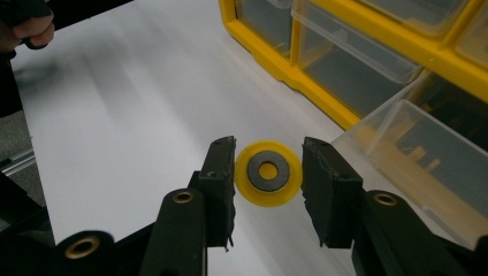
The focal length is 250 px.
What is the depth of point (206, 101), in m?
0.297
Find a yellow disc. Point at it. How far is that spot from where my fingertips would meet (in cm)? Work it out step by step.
Where the fingertips would meet: at (263, 152), depth ~ 11.2 cm
Yellow disc: at (273, 198), depth ~ 8.7 cm
Forward = object depth - fingertip depth = 8.7 - 11.2 = -2.5 cm
Right of the fingertips ~ 0.2 cm
Down from the fingertips ~ 1.5 cm
Straight-line distance = sqrt(forward**2 + right**2 + down**2) = sqrt((-2.5)**2 + 0.2**2 + 1.5**2) = 2.9 cm
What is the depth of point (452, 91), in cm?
15.8
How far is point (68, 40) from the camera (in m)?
0.395
